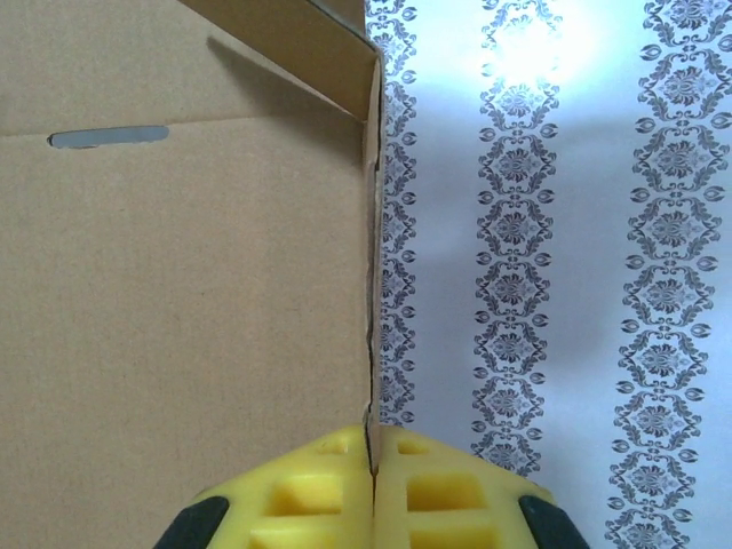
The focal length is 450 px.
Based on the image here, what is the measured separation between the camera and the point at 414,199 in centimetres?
46.2

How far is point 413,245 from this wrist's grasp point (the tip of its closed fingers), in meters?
0.385

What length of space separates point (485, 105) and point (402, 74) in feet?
0.294

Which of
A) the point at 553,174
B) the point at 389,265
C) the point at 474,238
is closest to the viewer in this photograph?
the point at 553,174

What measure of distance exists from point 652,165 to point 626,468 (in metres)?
0.285

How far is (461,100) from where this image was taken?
434 millimetres

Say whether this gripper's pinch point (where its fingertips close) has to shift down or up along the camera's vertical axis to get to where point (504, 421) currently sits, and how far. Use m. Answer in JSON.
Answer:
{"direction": "down", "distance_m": 0.111}

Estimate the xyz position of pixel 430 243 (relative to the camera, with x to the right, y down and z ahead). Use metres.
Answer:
(0.066, -0.037, 0.463)

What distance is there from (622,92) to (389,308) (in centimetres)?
29.5

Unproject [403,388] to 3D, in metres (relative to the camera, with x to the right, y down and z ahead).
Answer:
(0.040, 0.119, 0.493)

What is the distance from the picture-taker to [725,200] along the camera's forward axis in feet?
1.233

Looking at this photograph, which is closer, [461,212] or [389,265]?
[461,212]

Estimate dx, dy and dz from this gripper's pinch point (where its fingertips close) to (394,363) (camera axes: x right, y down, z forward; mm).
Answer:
(30, 56, 400)

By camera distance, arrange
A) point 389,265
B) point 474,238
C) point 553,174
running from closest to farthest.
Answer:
1. point 553,174
2. point 474,238
3. point 389,265

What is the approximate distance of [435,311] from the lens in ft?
1.545

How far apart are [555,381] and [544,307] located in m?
0.075

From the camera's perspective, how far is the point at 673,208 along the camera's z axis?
389mm

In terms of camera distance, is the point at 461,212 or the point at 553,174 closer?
the point at 553,174

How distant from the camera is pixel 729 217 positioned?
377mm

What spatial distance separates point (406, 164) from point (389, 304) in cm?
14.8

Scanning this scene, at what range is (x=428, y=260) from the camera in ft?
1.530

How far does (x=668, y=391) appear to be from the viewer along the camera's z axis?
16.10 inches

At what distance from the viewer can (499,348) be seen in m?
0.455

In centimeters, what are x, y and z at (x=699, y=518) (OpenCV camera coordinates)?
(30.9, 22.2, 41.4)

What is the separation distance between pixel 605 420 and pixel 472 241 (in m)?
0.214

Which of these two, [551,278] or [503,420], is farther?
[503,420]
